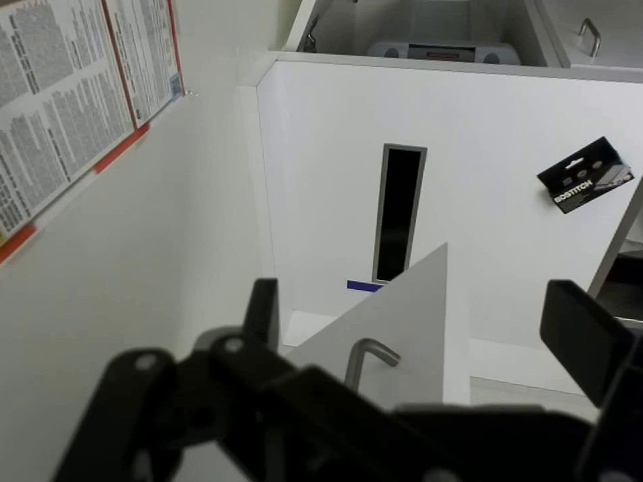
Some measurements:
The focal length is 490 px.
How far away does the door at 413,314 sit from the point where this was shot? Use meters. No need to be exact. 0.29
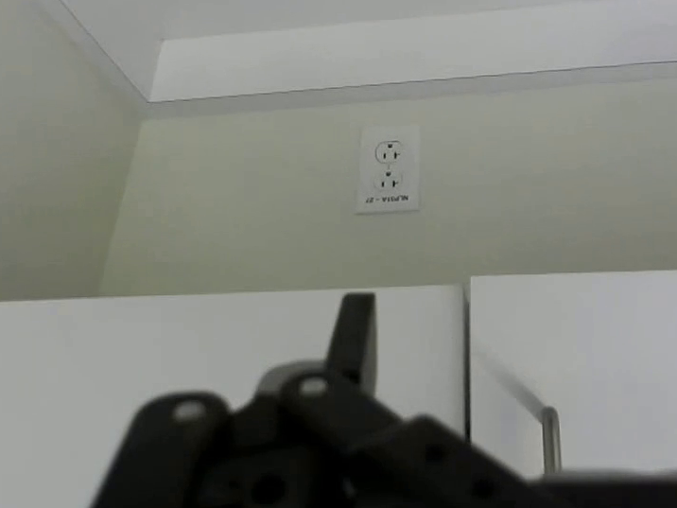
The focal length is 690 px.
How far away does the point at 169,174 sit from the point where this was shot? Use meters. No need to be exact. 0.90
